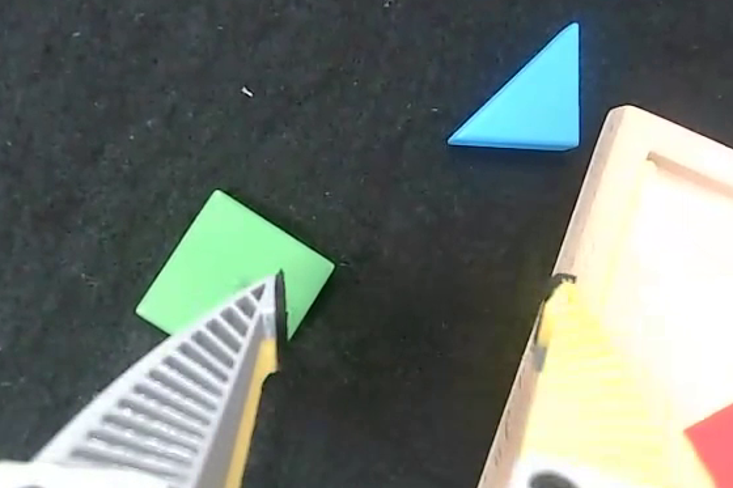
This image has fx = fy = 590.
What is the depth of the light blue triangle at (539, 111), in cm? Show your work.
Real size ~ 2.5 cm
Endpoints: (510, 80), (574, 147)
Size in the image = sqrt((574 - 510)**2 + (147 - 80)**2) = 93 px
Distance from the camera = focal length * real size / size in the image = 590 * 2.5 / 93 = 15.9 cm
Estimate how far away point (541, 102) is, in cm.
16.0
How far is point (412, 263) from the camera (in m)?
0.16
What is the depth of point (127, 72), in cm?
15.4
